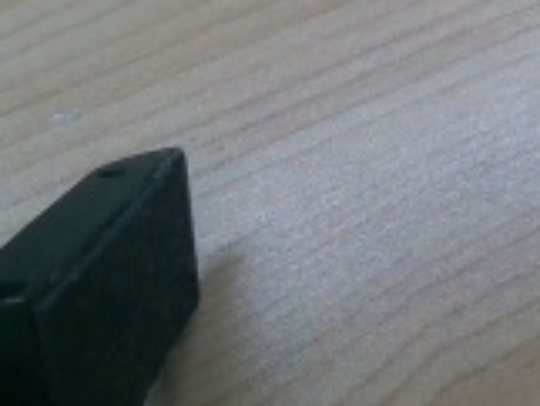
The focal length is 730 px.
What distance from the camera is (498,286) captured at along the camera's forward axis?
106 millimetres

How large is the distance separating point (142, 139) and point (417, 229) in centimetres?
4.7

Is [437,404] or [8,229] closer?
[437,404]

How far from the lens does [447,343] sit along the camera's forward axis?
104 mm

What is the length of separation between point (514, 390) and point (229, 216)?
0.050 meters

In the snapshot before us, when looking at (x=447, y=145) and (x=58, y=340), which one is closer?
(x=58, y=340)

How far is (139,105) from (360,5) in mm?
42

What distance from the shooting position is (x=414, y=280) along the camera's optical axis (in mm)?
108

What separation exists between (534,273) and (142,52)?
0.250 ft

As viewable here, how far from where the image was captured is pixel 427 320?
0.106m

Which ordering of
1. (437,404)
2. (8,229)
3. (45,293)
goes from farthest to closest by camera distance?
(8,229) > (437,404) > (45,293)

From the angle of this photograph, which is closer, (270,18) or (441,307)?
(441,307)

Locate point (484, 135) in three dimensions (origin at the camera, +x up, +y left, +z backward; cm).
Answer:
(1.1, -3.5, -11.5)

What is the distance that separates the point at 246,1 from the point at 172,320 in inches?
2.57

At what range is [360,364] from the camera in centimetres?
10.5

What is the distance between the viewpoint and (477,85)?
11.9cm

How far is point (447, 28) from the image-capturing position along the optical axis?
0.124 m

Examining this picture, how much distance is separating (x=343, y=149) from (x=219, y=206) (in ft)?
0.071

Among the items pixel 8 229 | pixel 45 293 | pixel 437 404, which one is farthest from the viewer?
pixel 8 229

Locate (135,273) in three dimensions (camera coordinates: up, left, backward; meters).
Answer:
(-0.007, 0.013, -0.080)

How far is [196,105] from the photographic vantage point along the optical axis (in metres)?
0.126

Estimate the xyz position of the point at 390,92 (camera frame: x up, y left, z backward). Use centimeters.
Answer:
(1.9, -2.1, -12.1)

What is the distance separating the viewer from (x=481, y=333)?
0.104 meters
